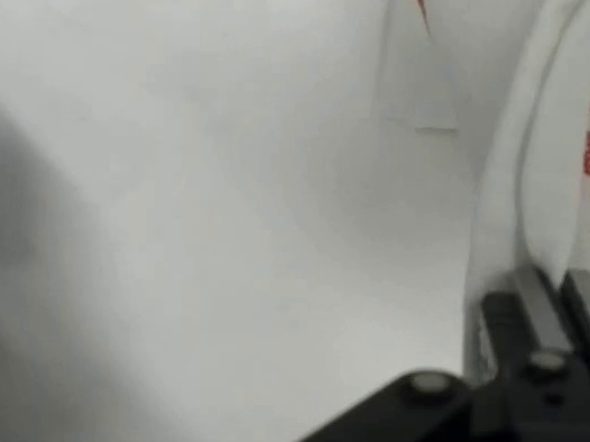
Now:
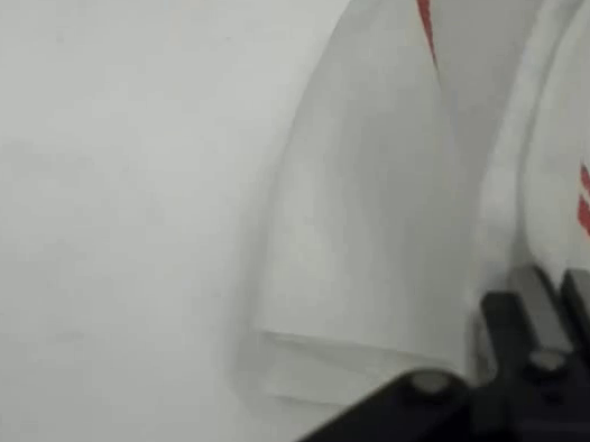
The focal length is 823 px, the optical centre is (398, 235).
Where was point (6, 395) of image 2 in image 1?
[181, 193]
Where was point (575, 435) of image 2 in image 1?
on the gripper
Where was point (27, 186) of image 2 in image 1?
[144, 12]
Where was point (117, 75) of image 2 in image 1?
out of view
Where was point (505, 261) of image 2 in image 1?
moved
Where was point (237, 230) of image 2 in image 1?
[341, 2]
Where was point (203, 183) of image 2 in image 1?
out of view
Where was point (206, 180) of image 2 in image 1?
out of view
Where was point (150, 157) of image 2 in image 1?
out of view
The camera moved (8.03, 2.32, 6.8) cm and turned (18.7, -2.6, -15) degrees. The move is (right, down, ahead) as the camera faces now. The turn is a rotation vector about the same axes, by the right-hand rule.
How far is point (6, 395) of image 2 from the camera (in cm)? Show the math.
In image 1: (181, 193)
Lens distortion: small
Without the rotation = (181, 193) rotated by (-18.7, 2.6, 15) degrees = (198, 411)
Parallax in x = 198 - 6 = 192 px
Pixels from centre = 198 - 398 = -200 px
Depth = (focal length * move right - pixels from centre * move ahead) / parallax = (823 * 8.03 - (-200) * 6.8) / 192 = (6608.69 - (-1360)) / 192 = 7968.69 / 192 = 41.5 cm
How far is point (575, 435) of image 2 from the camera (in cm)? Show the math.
In image 1: it moves with the camera, so can't triangulate
Depth by eye: about 10.4 cm
